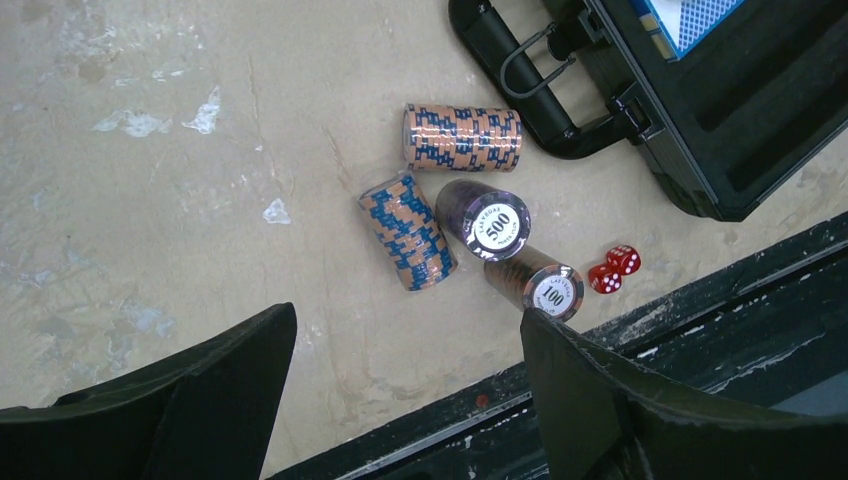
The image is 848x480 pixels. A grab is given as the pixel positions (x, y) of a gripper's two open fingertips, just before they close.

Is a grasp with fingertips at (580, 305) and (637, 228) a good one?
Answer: Yes

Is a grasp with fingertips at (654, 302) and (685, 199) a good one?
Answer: No

